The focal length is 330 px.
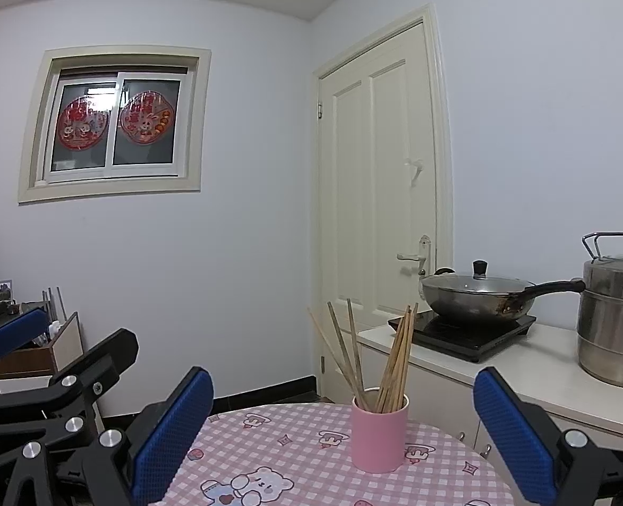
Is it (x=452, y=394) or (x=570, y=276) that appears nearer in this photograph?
(x=452, y=394)

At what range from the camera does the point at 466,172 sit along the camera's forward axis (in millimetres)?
1059

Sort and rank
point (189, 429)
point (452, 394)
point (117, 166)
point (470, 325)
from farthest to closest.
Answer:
point (117, 166) > point (470, 325) > point (452, 394) > point (189, 429)

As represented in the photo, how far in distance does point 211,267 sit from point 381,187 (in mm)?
962

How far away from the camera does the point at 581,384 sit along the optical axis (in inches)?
16.63

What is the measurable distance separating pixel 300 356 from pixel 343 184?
1.07m

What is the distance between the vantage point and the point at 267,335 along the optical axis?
6.141ft

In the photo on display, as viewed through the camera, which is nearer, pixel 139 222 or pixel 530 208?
pixel 530 208

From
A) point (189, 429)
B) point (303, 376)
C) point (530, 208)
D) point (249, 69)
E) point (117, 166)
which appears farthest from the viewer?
point (303, 376)

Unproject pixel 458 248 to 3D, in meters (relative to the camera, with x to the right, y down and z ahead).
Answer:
(0.529, -0.023, 1.108)

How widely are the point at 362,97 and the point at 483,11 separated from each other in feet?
2.54

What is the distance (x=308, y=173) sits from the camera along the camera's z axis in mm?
1962

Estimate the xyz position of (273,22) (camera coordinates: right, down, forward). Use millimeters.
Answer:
(-289, -1535, 1779)

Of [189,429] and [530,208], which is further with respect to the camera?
[530,208]

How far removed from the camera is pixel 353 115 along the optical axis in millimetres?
1605

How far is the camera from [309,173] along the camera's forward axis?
6.428 feet

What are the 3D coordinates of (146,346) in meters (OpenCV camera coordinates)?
(-0.880, 0.474, 1.524)

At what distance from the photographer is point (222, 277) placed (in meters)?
1.74

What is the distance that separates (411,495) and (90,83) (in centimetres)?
216.0

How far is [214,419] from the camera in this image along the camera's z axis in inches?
21.40

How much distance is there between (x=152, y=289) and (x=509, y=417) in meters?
1.72

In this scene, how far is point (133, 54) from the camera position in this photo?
1.38 m

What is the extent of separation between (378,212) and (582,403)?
3.948 feet
